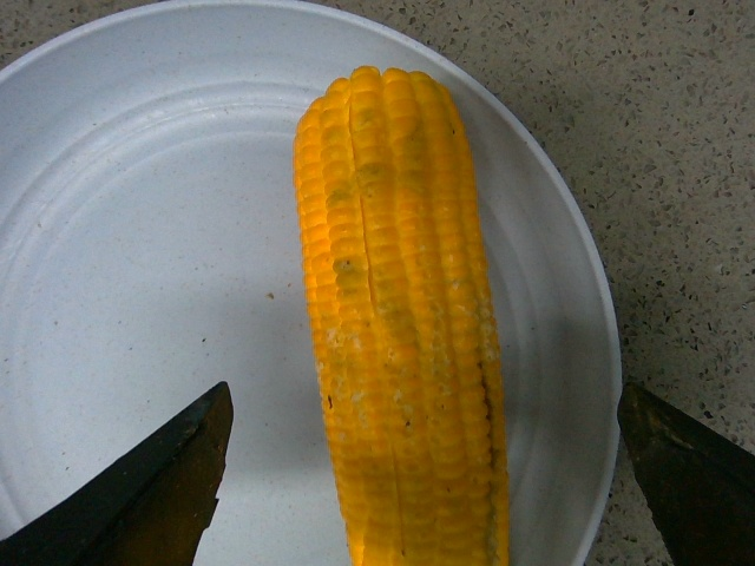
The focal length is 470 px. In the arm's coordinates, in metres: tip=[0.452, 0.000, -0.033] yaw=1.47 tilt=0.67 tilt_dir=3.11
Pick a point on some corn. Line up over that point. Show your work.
Corn: at (405, 336)
Where the gripper would land: (414, 393)
Gap right in the image ≈ -0.002 m
Gap up in the image ≈ 0.013 m
Image right, in the arm's axes = (cos(yaw), sin(yaw)) = (cos(1.47), sin(1.47)) = (0.101, 0.995)
Image up, in the arm's axes = (-sin(yaw), cos(yaw)) = (-0.995, 0.101)
Move = gap right * image right + gap up * image up = -0.002 * (0.101, 0.995) + 0.013 * (-0.995, 0.101) = (-0.013, -0.001) m
Target = tip + move = (0.452, 0.000) + (-0.013, -0.001) = (0.439, -0.001) m
Length of the move = sqrt((-0.013)^2 + (-0.001)^2) = 0.013 m
Lined up before the move (within 0.02 m)? 0.013 < 0.02, so yes
